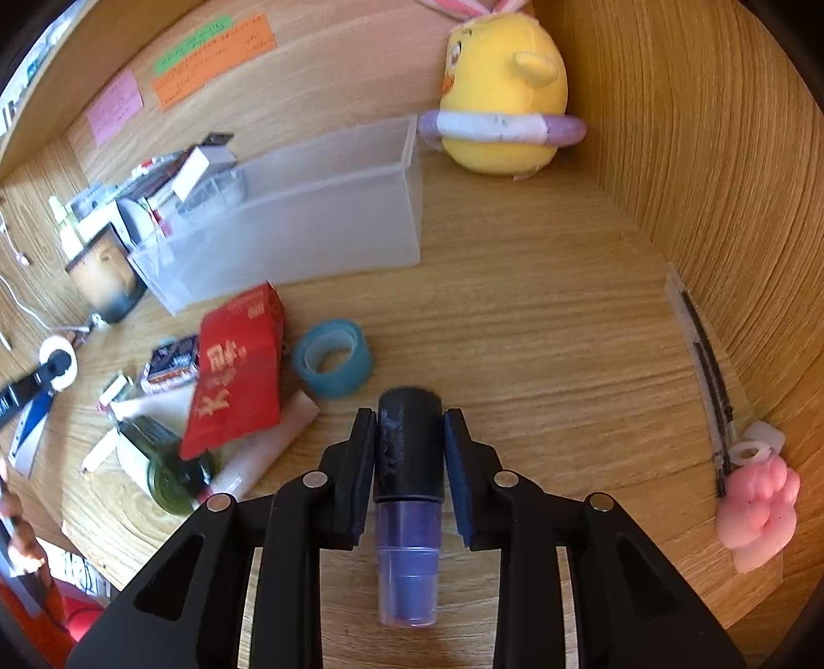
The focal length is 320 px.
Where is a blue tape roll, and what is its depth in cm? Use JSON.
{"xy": [333, 335], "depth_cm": 16.6}
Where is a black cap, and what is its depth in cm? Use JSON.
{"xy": [410, 414], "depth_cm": 11.0}
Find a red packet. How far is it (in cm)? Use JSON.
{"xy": [236, 400], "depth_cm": 12.7}
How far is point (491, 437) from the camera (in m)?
0.126
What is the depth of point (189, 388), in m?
0.157
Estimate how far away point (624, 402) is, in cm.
11.8
